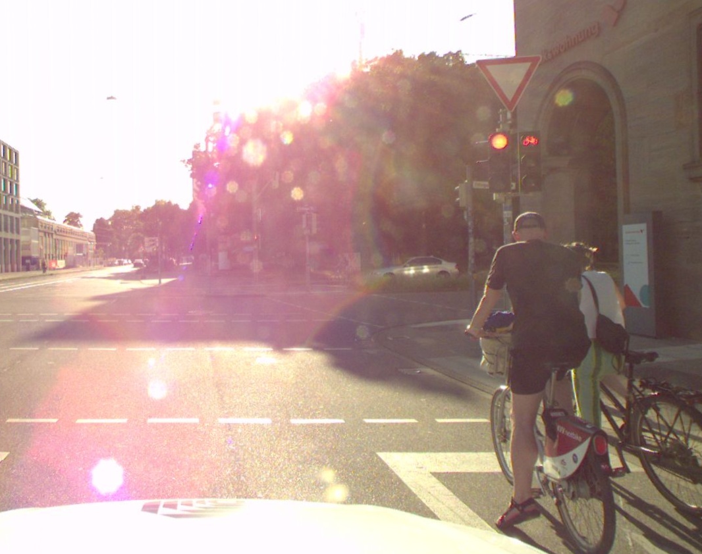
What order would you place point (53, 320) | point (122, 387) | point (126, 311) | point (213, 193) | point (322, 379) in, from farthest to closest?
point (213, 193), point (126, 311), point (53, 320), point (322, 379), point (122, 387)

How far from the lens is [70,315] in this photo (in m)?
16.5

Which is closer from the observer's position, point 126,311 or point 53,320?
point 53,320

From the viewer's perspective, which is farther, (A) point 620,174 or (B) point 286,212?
(B) point 286,212

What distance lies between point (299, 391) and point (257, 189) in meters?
37.4

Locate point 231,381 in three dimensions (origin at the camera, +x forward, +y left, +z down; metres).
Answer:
(8.07, 1.58, 1.33)

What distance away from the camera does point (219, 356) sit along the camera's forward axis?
10164 mm

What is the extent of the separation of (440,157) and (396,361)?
35.7m

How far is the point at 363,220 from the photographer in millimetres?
44978

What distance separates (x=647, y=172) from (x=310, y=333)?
256 inches

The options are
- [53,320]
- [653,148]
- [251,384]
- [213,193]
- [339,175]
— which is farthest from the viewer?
[213,193]

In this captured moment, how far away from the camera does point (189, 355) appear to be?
33.3ft

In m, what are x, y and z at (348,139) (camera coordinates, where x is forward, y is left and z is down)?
(48.33, 0.68, -10.03)

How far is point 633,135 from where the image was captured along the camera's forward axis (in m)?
12.2

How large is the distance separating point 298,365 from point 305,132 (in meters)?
36.5

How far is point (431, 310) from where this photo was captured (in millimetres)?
19104

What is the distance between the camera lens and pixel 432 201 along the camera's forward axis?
45.5 meters

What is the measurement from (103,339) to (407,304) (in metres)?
11.1

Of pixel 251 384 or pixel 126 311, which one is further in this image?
pixel 126 311

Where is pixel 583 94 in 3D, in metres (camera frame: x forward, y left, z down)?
(14.47, -4.39, -3.66)

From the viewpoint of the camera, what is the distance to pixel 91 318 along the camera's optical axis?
629 inches

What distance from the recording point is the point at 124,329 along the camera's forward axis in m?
13.7

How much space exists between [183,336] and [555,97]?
8.97 m
